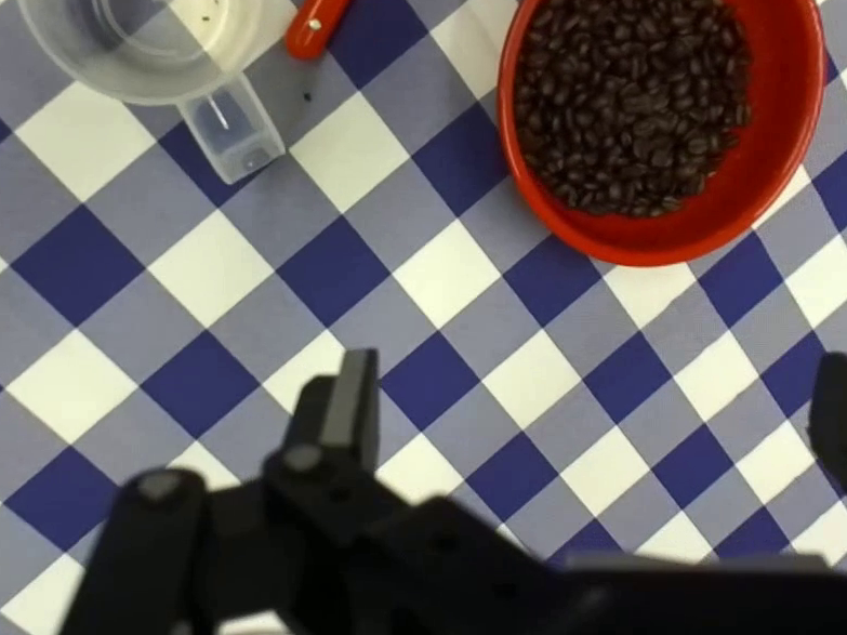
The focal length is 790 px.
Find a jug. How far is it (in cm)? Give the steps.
Position in the image: (140, 63)
Opposite edges: (42, 47), (263, 30)
Size in the image = √((263 − 42)² + (47 − 30)²) = 222 px
Physical size ≈ 9.2 cm
Distance from the camera = focal length × physical size ÷ size in the image = 790 × 9.2 ÷ 222 = 32.7 cm
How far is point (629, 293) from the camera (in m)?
0.44
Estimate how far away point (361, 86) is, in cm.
37.1
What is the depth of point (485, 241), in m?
0.41
